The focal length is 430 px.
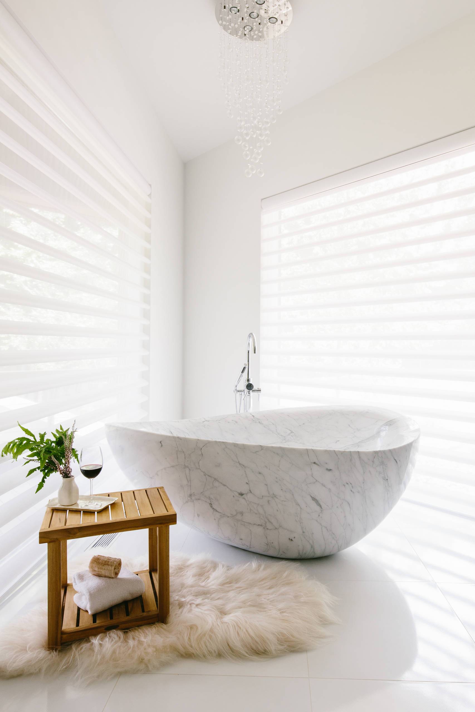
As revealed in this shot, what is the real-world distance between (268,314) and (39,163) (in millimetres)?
2027

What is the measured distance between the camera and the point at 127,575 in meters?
1.65

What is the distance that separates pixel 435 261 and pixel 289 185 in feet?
4.14

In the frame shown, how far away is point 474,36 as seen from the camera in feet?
7.75

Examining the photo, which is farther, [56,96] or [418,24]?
[418,24]

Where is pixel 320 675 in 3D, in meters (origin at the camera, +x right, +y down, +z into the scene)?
(0.25, 0.97, 1.31)

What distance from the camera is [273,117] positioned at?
332 cm

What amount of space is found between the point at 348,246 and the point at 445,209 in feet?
2.12

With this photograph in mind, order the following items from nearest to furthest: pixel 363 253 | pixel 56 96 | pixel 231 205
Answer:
pixel 56 96, pixel 363 253, pixel 231 205

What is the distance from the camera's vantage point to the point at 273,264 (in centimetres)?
344

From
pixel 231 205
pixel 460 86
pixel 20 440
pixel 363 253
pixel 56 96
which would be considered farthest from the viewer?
pixel 231 205

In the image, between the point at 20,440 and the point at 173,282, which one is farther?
the point at 173,282

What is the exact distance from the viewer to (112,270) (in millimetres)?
2770

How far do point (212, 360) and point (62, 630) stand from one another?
2.49 metres

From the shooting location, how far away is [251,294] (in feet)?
11.5

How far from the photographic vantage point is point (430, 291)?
8.69ft

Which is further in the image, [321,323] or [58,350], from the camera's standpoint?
[321,323]

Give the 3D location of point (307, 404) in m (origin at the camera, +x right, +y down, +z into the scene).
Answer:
(0.52, 0.36, 3.20)

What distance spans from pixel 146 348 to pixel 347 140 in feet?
6.59

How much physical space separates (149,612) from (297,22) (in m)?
2.99

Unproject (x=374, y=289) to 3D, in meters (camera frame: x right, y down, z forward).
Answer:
(0.93, -0.45, 2.92)

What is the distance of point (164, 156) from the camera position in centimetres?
346

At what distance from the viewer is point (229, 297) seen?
3621 mm
